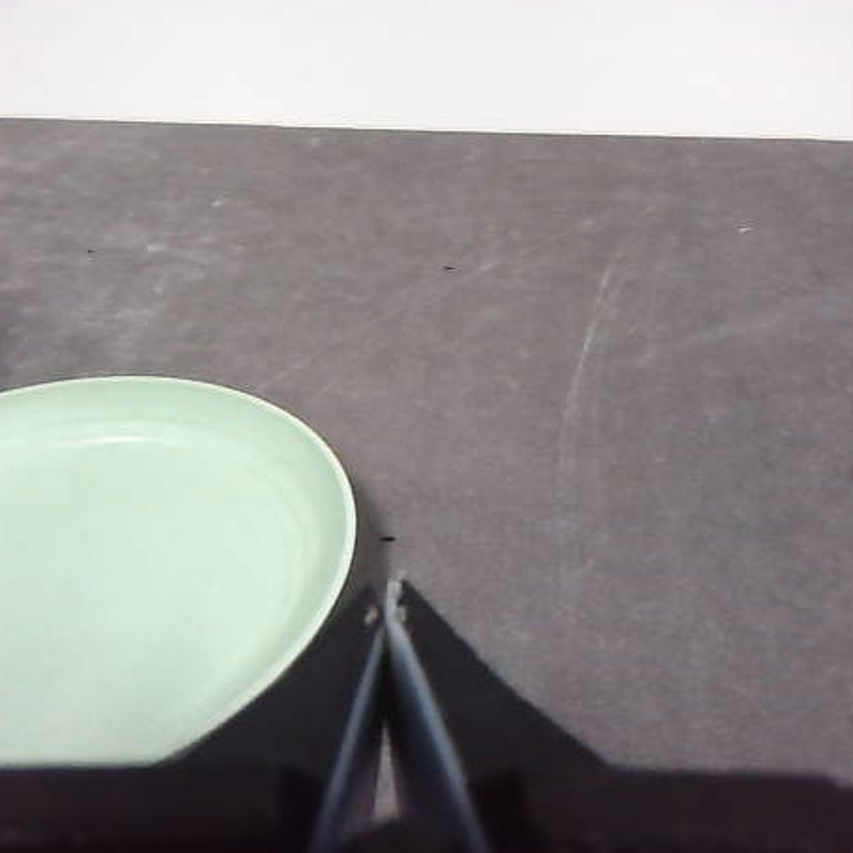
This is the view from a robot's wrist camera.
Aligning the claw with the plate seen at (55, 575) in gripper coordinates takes 11.4 cm to the left and 7.6 cm down.
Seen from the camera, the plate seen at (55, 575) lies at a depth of 29.0 cm.
